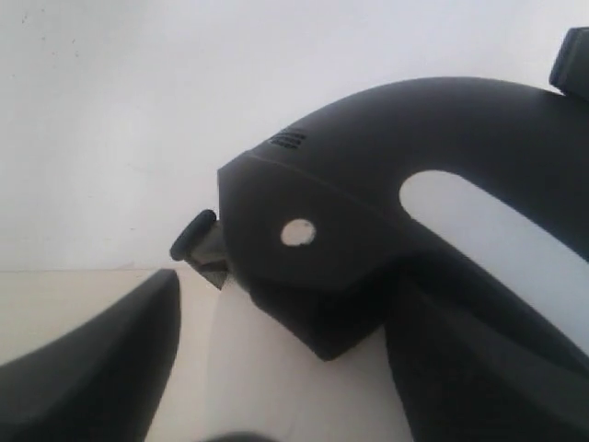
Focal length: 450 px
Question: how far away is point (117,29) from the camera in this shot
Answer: 464 millimeters.

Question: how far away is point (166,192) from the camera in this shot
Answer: 600 millimeters.

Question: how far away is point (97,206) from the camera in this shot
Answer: 568 millimeters.

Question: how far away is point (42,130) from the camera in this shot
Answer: 490 millimeters.

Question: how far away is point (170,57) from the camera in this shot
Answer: 503 millimeters.

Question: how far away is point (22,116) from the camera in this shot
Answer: 474 millimeters.

